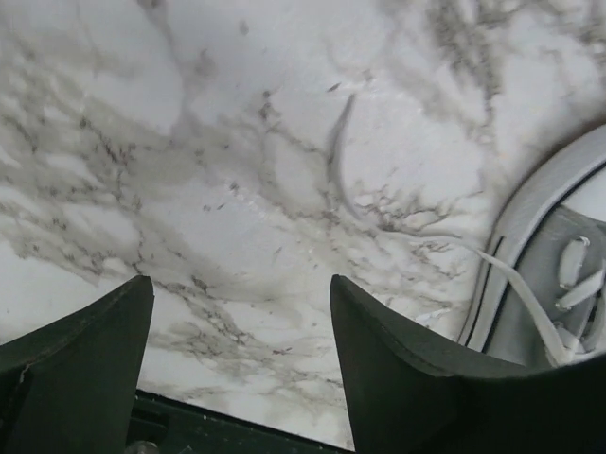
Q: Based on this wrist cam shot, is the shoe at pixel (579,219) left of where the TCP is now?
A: No.
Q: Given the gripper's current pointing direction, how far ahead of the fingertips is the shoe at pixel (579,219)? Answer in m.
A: 0.083 meters.
